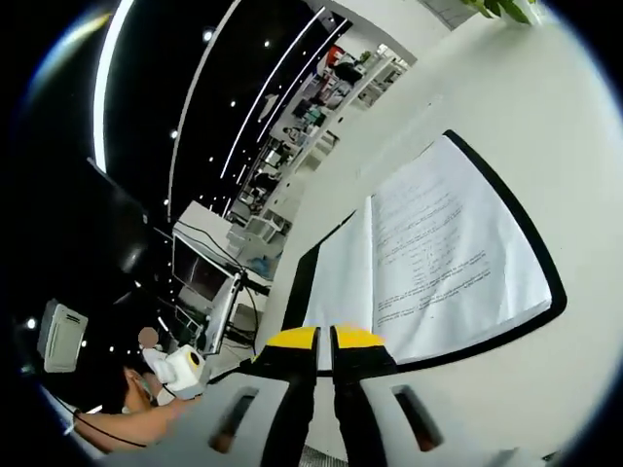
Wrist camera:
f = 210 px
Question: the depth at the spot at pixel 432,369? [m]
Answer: 0.134 metres.

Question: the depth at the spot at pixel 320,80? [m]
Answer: 3.883 metres.

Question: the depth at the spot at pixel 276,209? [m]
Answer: 3.029 metres.

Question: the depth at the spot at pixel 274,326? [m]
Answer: 0.493 metres.

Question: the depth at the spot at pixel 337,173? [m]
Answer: 0.726 metres.

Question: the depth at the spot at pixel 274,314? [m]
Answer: 0.536 metres.

